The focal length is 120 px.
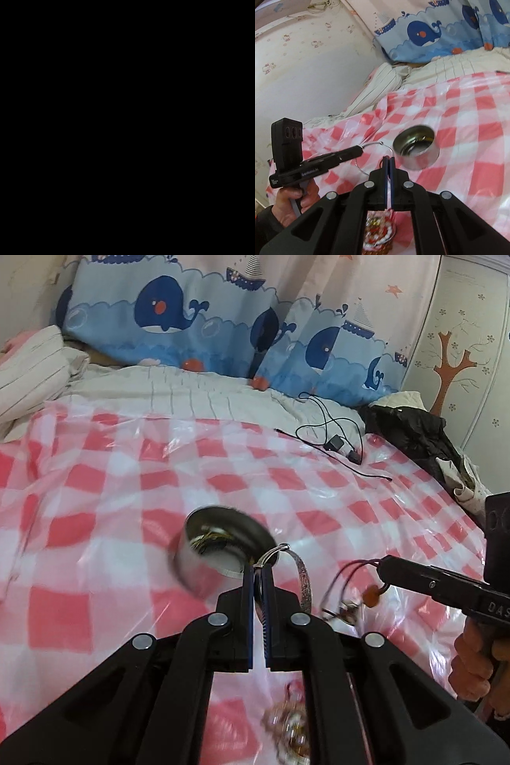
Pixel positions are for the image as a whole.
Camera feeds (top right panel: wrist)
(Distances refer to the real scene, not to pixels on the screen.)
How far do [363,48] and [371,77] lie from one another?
536 millimetres

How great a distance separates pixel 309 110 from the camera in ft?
2.78

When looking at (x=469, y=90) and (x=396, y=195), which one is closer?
(x=396, y=195)

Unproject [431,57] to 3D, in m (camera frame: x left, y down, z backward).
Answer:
(-0.350, -0.520, -0.729)

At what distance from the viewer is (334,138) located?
52.0 cm

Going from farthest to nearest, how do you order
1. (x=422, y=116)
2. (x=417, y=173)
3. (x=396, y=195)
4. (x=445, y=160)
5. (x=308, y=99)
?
(x=308, y=99), (x=422, y=116), (x=417, y=173), (x=445, y=160), (x=396, y=195)

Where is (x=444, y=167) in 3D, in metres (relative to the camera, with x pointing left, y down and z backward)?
(-0.113, 0.073, -0.191)

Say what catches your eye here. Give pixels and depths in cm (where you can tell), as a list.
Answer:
- round metal tin (415, 149): 27.0 cm
- thin red cord (380, 163)
- pink-and-white checked plastic sheet (486, 121): 19.0 cm
- silver bangle (376, 145)

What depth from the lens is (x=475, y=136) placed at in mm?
189

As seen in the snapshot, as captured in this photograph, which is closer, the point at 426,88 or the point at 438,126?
the point at 438,126

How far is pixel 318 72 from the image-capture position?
871 mm

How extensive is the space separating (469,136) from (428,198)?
210 millimetres

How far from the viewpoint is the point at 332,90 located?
3.135ft

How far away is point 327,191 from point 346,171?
0.302 ft

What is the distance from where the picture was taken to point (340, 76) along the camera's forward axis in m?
0.99

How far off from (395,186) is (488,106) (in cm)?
30.1

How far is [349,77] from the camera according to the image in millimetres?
1040

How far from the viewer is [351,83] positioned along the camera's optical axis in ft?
3.47
